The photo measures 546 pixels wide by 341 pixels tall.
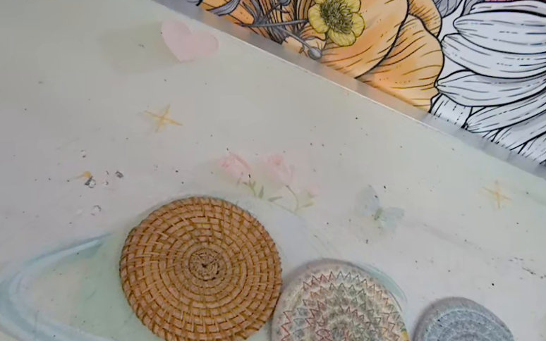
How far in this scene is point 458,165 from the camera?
47.3cm

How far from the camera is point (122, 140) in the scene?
384mm

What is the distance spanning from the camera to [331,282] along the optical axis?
1.145 ft

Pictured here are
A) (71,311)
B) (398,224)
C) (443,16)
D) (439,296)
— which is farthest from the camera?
(443,16)

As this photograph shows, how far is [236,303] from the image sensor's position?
1.066 ft

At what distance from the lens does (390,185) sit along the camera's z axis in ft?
1.414

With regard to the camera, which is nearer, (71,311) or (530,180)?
(71,311)

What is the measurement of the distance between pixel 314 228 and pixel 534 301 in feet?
0.702

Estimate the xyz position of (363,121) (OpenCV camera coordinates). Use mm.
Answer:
(93, -45, 471)

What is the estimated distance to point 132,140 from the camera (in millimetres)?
387

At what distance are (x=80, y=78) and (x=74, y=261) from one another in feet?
0.495

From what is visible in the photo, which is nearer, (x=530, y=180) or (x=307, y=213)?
(x=307, y=213)

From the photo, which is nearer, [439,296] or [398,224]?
[439,296]

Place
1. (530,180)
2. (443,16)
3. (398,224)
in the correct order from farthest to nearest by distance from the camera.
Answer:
(530,180) > (443,16) > (398,224)

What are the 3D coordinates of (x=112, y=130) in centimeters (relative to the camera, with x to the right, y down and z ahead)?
(-11.8, -2.6, 38.6)

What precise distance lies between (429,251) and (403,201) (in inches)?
1.97

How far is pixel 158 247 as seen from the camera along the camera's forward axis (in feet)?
1.098

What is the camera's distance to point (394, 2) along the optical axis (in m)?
0.460

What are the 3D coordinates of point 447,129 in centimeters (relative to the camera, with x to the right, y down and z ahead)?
(19.9, -4.3, 51.9)

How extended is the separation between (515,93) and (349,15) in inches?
7.62

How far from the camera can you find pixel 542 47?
1.456ft

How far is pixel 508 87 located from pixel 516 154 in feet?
0.296

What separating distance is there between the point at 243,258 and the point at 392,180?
169 mm
